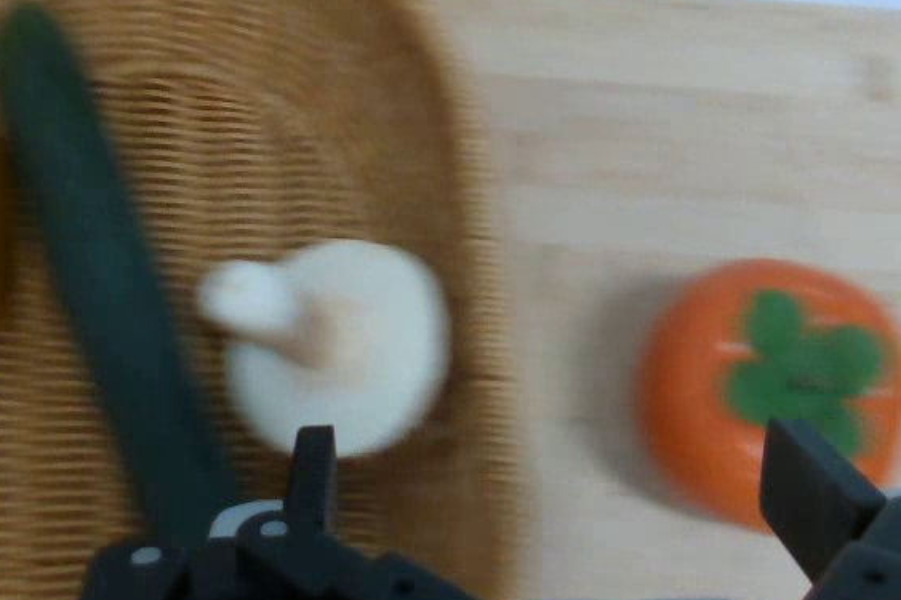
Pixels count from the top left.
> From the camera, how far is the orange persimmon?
28.8 cm
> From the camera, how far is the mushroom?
31.2 cm
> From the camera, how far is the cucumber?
31.8 cm
